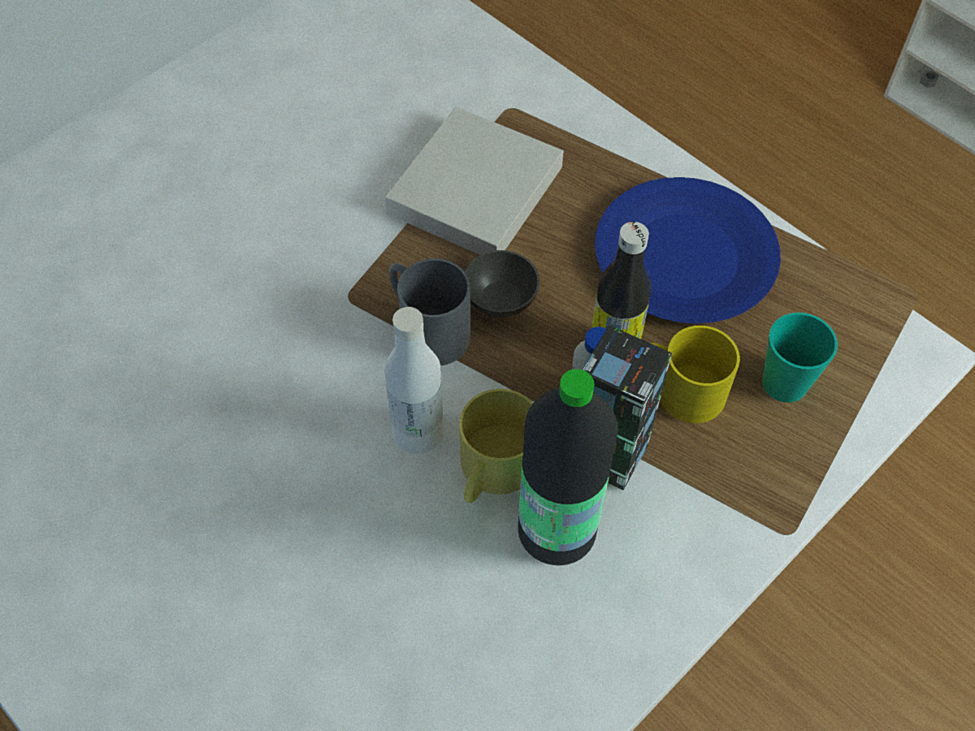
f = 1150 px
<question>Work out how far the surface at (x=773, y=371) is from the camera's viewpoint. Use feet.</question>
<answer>4.4</answer>
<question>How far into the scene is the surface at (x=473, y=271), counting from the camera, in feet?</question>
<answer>4.7</answer>
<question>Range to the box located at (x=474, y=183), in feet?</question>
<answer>4.9</answer>
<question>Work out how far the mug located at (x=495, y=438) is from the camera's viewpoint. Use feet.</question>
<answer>4.4</answer>
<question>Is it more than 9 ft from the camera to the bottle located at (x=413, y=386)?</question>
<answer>nope</answer>
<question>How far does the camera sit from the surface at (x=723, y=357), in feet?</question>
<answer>4.4</answer>
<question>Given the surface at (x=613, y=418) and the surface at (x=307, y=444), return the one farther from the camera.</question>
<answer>surface at (x=307, y=444)</answer>
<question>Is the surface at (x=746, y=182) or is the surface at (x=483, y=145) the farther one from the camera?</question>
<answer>surface at (x=746, y=182)</answer>
